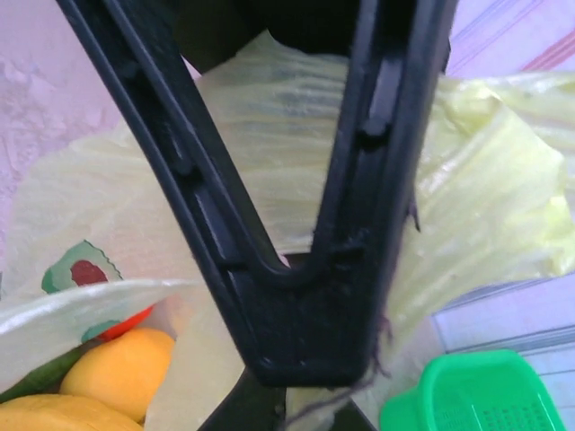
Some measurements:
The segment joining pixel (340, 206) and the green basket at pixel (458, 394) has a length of 559 mm.
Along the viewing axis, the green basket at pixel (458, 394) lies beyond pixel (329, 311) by 435 mm.
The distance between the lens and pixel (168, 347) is 297 mm.
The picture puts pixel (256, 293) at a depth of 65 mm.
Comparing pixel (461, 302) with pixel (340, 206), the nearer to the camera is pixel (340, 206).
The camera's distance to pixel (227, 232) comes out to 66 mm.
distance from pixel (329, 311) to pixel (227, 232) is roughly 23 mm
